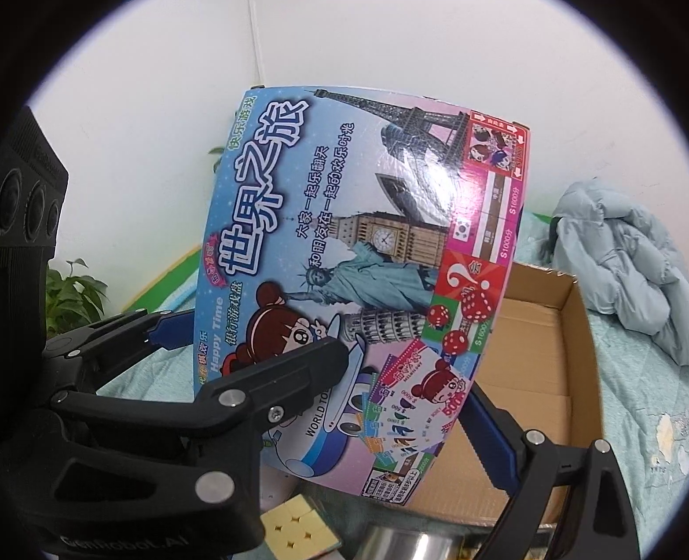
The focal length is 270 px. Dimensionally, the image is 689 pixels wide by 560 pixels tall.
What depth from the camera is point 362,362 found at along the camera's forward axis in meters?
0.102

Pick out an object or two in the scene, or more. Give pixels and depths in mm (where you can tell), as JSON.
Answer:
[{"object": "yellow puzzle cube", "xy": [299, 529], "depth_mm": 155}, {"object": "bunched quilt", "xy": [625, 261]}, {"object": "shiny metal can", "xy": [414, 547]}, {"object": "game box", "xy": [348, 243], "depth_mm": 102}]

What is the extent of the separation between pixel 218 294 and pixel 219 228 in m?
0.031

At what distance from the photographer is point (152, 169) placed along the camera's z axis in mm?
618

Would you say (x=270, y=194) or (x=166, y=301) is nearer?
(x=270, y=194)

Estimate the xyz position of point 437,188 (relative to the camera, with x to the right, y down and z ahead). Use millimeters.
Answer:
(35, -35, 94)

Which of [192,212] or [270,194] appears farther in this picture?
[192,212]

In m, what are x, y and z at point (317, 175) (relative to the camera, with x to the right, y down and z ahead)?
(-0.011, -0.043, 0.105)

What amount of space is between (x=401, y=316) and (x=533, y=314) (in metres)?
0.394

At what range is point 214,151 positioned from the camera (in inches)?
31.88

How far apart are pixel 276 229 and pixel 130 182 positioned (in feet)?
2.592

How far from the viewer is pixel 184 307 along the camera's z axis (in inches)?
19.54

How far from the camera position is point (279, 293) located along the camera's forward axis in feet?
0.355

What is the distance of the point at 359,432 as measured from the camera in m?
0.104

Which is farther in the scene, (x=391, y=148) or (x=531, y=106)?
(x=531, y=106)

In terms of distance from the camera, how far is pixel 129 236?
0.606 meters

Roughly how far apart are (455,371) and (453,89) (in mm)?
948

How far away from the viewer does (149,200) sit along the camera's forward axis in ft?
2.105
